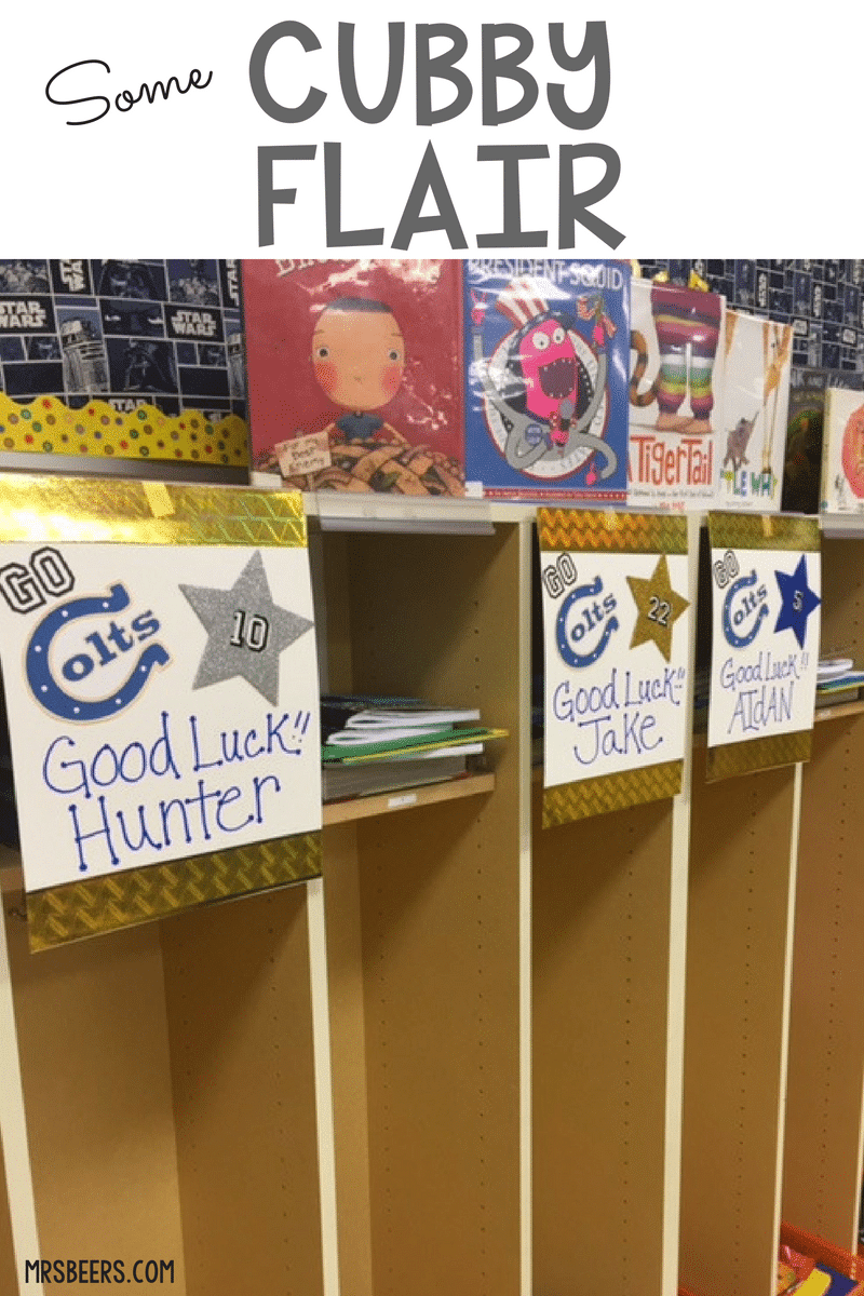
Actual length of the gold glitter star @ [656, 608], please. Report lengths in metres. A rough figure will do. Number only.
0.1
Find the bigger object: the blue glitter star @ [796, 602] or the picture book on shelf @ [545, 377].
picture book on shelf
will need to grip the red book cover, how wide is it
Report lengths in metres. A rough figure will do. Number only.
0.2
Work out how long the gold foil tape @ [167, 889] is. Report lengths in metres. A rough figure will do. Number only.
0.2
